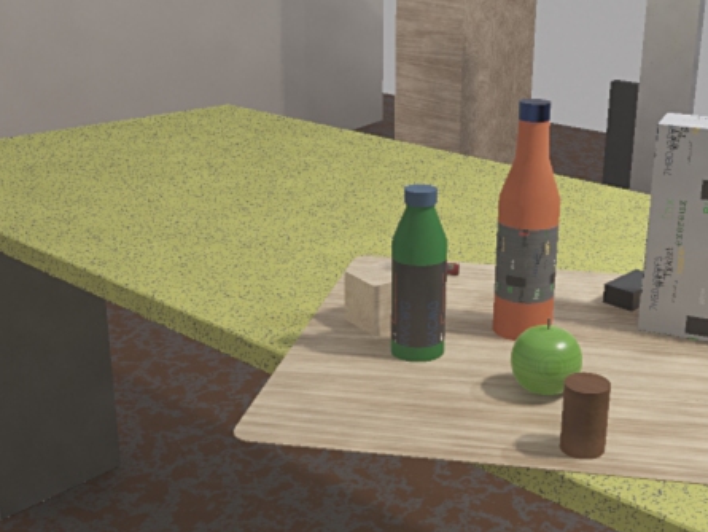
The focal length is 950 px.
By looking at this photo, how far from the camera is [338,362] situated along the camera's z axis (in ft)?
2.89

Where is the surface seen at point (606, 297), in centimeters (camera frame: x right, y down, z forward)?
(27.2, 3.4, 100.2)

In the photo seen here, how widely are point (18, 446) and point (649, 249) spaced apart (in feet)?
5.25

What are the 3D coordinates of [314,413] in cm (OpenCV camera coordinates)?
(-3.2, 12.1, 79.2)

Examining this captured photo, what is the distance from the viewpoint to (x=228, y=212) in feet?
4.36

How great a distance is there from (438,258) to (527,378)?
13.6 centimetres

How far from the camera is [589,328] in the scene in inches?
37.12

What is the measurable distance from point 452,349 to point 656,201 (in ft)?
0.80

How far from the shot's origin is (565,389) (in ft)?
2.33

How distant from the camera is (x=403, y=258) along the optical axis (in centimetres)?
84.8

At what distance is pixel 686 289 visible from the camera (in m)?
0.90

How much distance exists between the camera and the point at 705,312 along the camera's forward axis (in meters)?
0.90

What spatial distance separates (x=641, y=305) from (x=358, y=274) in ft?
0.94

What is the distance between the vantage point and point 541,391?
0.79 meters

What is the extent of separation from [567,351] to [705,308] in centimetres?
20.3

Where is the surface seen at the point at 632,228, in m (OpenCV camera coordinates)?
(0.378, -0.051, 1.259)

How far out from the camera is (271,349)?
91.5 centimetres
